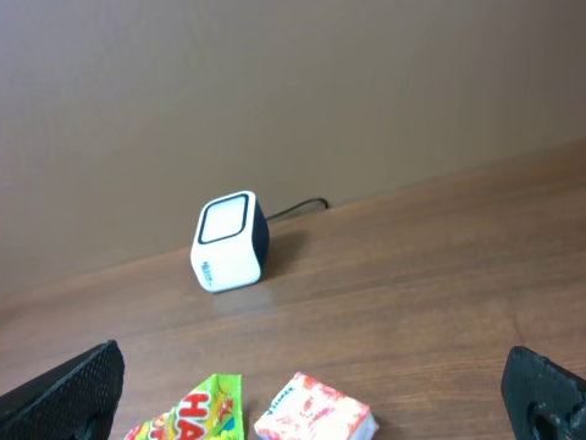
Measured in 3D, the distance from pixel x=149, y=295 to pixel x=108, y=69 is 34.1 centimeters.
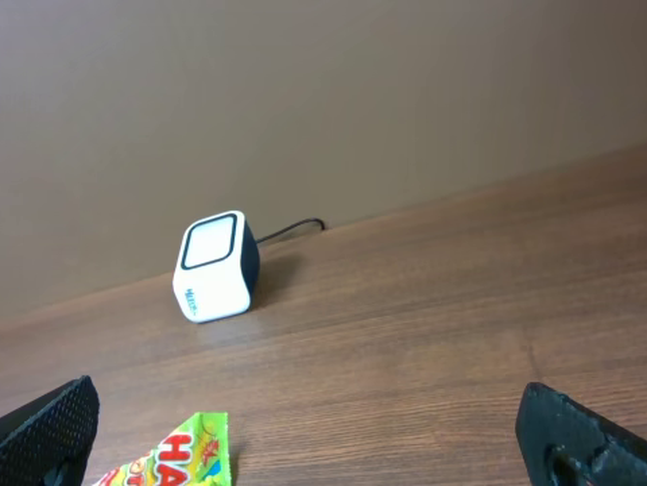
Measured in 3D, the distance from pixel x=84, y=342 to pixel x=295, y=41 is 48.7 centimeters.
